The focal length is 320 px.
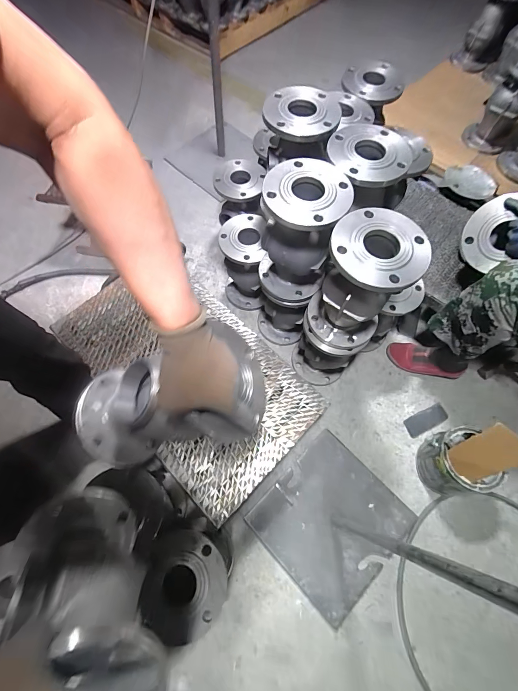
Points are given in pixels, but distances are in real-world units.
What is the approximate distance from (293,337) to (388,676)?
0.909m

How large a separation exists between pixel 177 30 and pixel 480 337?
2.173 m

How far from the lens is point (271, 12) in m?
1.792

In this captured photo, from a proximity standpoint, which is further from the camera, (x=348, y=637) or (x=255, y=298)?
(x=255, y=298)

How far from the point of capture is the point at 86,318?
0.903 meters

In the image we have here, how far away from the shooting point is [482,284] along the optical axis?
0.710 m

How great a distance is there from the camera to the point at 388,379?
1.055 metres

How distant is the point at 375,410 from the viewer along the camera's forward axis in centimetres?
101.6

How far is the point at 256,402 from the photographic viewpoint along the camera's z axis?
469 mm

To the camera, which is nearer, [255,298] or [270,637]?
[270,637]

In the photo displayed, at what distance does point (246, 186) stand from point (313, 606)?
3.941 ft

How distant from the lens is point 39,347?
57.1 cm

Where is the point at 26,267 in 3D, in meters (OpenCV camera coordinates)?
(-0.883, -0.296, 1.203)

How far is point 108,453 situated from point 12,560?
324 millimetres

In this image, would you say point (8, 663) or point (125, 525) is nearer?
point (8, 663)

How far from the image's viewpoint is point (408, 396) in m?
1.037

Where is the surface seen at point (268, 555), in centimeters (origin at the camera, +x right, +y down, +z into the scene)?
(2.7, 56.2, 84.9)

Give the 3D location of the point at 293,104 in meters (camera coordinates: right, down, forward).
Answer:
(0.080, -0.557, 0.733)

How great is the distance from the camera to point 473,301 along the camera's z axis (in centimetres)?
73.8

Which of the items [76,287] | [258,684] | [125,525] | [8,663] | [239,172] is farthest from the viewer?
[76,287]

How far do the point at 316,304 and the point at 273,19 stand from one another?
2.070 m

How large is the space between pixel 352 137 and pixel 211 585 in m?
0.950

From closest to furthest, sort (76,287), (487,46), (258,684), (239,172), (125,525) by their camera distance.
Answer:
(125,525) < (258,684) < (239,172) < (76,287) < (487,46)
